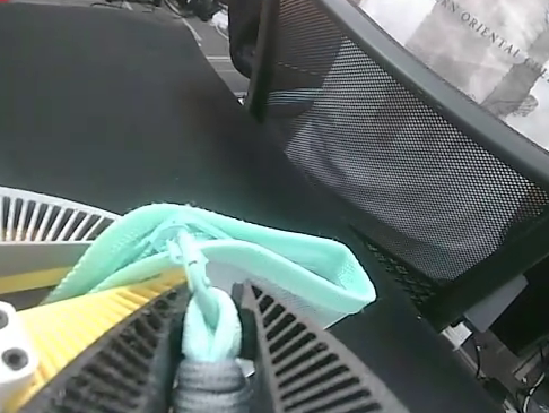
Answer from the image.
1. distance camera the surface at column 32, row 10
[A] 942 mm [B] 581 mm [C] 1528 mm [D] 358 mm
[B]
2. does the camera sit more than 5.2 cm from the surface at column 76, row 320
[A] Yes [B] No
[A]
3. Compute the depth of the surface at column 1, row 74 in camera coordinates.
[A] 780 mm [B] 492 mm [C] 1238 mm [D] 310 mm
[B]
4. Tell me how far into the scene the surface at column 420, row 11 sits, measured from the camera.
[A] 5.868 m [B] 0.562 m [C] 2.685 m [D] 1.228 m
[B]
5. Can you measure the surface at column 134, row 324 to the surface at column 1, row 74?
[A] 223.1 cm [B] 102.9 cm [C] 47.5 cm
[C]
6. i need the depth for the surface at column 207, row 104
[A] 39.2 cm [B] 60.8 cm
[B]
